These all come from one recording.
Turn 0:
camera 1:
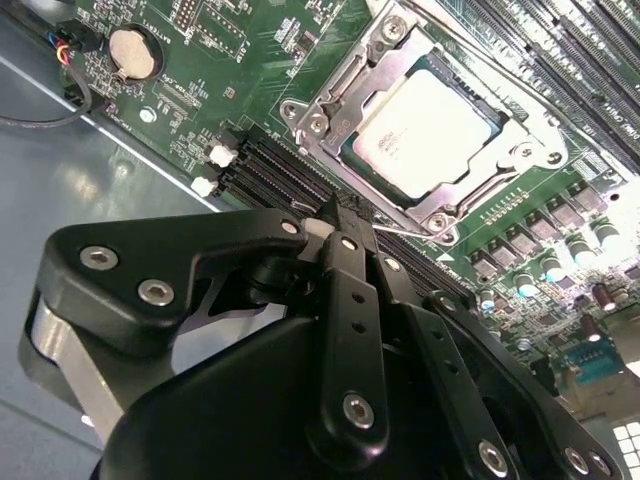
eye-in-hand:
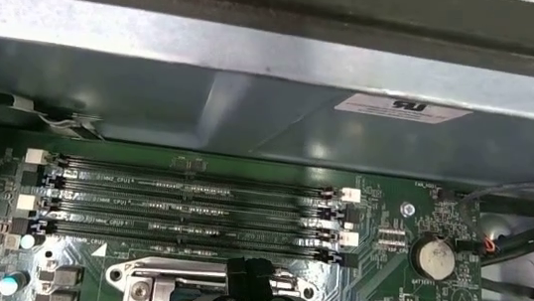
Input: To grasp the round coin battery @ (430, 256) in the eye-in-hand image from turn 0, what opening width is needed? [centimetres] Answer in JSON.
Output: {"result_cm": 2.4}
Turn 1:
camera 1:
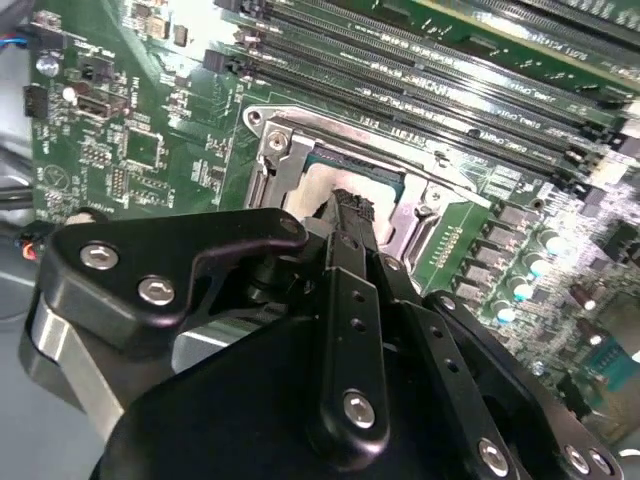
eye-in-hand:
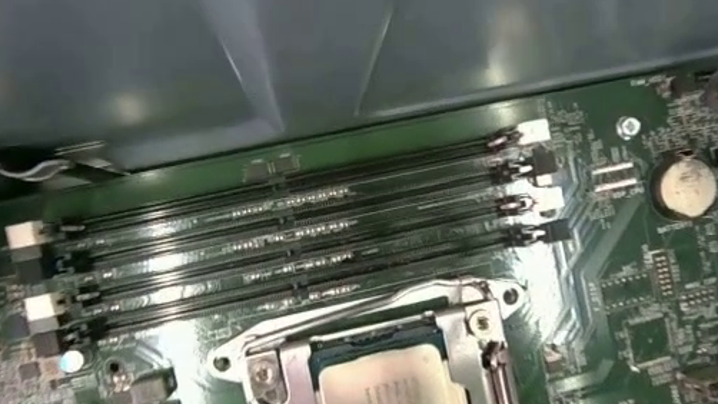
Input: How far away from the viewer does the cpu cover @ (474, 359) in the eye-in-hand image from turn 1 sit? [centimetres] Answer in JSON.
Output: {"result_cm": 17.8}
